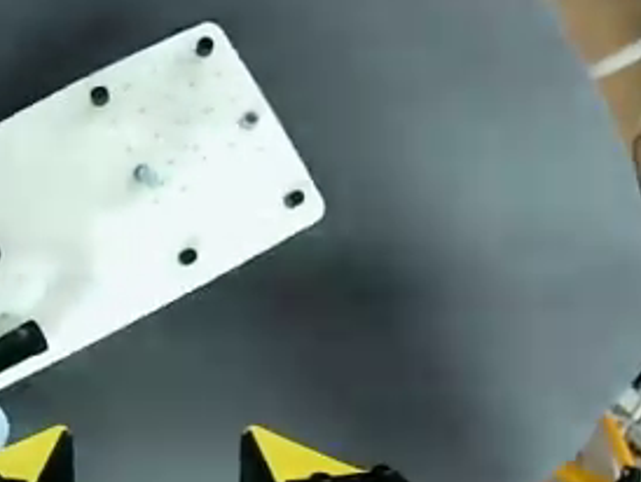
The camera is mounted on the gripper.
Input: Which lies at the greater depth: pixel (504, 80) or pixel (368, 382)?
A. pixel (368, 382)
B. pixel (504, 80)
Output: B.
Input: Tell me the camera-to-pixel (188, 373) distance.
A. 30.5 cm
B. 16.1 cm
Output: A.
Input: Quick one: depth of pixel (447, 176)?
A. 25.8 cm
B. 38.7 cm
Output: B.
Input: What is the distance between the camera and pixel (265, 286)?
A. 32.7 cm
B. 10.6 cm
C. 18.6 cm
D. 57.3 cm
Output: A.
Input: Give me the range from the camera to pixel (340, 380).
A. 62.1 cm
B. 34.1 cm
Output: B.
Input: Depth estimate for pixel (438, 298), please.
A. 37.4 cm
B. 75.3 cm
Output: A.
